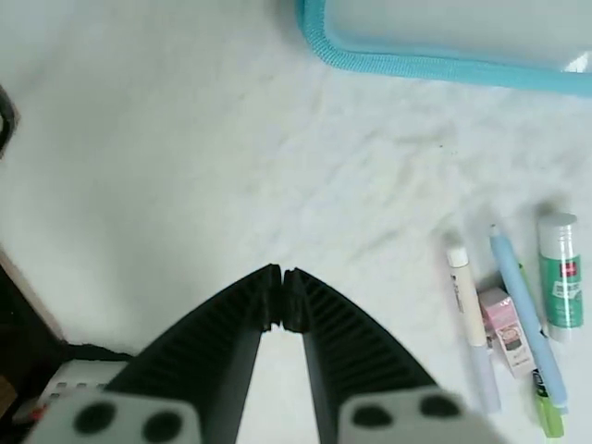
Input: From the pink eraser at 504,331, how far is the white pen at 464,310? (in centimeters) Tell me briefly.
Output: Roughly 2.9 centimeters in a straight line.
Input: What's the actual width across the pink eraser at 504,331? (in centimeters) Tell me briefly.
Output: 1.8 centimeters, roughly.
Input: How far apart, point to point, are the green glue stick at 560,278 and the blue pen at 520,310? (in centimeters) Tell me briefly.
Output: Best guess: 2.9 centimeters.
